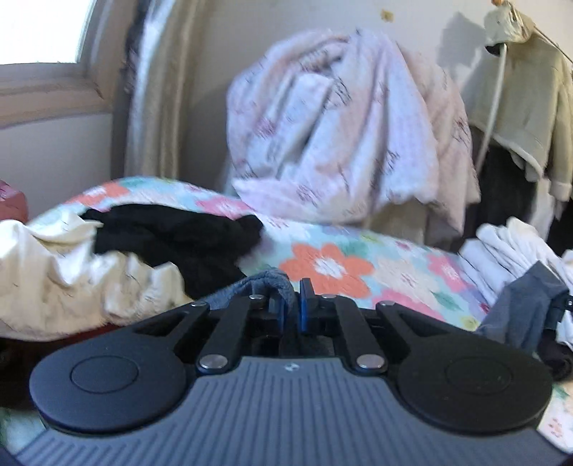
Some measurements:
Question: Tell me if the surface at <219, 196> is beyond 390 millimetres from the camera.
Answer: Yes.

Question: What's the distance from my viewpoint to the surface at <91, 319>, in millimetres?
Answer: About 219 millimetres.

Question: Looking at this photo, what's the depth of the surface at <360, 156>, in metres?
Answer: About 0.68 metres.

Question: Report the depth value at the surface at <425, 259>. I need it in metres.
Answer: About 0.60 metres.

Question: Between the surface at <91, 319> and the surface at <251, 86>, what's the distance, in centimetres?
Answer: About 80 centimetres.

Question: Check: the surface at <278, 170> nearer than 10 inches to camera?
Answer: No.

